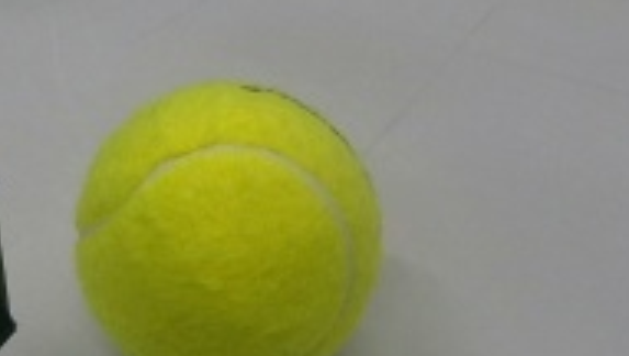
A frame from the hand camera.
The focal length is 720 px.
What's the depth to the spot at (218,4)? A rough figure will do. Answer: I'd say 33 cm.
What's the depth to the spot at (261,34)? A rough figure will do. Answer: I'd say 31 cm.
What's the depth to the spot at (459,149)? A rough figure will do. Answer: I'd say 25 cm.
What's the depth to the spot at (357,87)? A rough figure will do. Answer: I'd say 28 cm.
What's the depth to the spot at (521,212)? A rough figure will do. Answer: I'd say 22 cm.
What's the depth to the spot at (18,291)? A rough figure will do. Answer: I'd say 18 cm.
